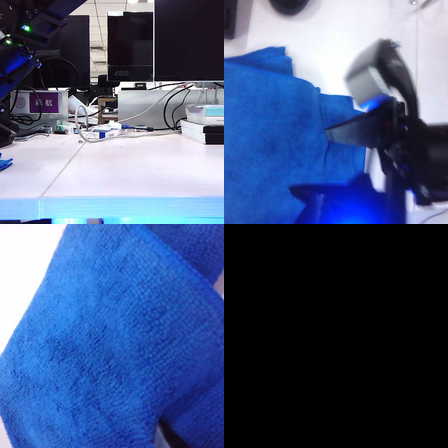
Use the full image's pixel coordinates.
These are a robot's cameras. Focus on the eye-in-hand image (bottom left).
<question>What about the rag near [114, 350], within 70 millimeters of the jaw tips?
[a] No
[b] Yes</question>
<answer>b</answer>
